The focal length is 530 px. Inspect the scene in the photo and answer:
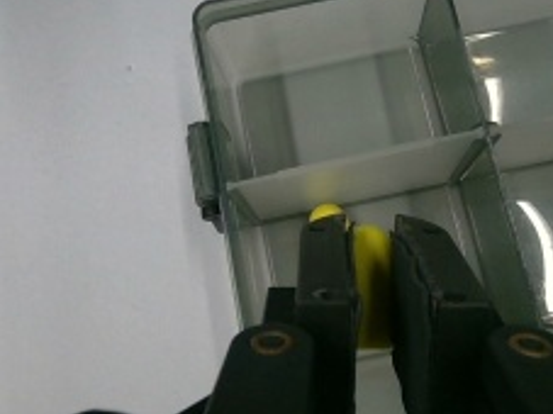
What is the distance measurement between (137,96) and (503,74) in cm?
12.0

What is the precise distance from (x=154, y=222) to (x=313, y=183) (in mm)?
60

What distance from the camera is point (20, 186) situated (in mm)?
180

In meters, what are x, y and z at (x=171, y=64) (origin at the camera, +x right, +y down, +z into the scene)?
(-0.035, -0.048, 0.182)

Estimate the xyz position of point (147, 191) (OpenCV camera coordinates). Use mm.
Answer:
(-41, -5, 173)

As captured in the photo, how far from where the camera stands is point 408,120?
0.167 meters

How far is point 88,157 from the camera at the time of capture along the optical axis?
0.586 feet

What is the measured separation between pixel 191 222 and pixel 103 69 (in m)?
0.063

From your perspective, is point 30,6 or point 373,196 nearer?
point 373,196

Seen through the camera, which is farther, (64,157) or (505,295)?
(64,157)

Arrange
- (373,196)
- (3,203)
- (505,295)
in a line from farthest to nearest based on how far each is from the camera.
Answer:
(3,203) > (373,196) > (505,295)

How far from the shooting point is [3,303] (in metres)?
0.172

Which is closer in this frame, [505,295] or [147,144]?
[505,295]

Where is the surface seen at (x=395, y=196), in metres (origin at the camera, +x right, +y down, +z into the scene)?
(0.037, -0.003, 0.161)

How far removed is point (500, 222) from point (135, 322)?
0.361ft

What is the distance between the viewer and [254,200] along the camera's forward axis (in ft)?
0.460

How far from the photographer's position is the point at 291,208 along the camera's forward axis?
154mm

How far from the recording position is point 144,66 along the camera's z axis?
0.183 meters

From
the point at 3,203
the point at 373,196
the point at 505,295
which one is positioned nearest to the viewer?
the point at 505,295

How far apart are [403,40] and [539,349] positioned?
0.410ft

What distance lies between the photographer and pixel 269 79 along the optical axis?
175 millimetres

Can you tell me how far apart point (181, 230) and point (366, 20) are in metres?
0.084

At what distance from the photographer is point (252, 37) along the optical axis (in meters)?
0.151
